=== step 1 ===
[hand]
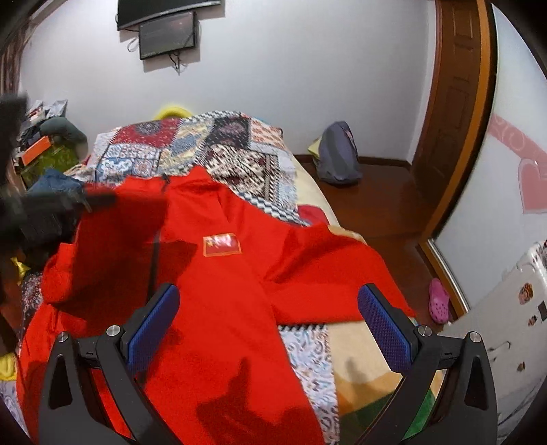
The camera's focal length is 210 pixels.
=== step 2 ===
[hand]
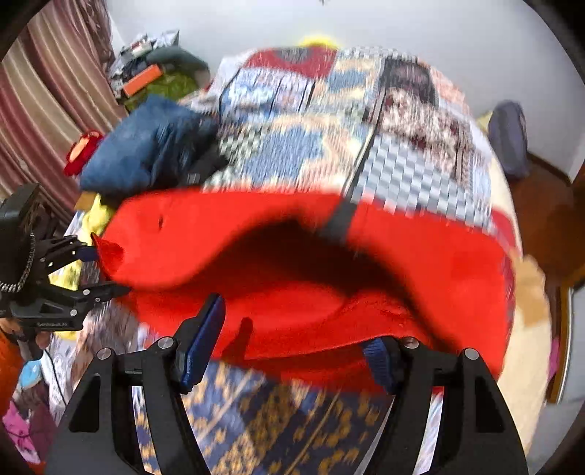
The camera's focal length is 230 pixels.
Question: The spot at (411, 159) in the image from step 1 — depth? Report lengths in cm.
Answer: 165.4 cm.

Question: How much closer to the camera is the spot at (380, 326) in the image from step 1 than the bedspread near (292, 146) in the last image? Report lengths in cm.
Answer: 22.0 cm.

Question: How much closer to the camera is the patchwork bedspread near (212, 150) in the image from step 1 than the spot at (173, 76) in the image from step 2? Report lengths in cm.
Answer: 59.6 cm.

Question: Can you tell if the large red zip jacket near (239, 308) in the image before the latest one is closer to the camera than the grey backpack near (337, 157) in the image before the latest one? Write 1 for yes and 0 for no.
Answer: 1

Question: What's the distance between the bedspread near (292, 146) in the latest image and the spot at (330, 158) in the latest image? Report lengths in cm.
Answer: 6.2 cm.

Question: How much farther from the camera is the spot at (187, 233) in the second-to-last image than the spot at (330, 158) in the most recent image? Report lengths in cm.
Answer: 6.7 cm.

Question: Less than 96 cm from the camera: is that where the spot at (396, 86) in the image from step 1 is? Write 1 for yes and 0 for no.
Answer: 0

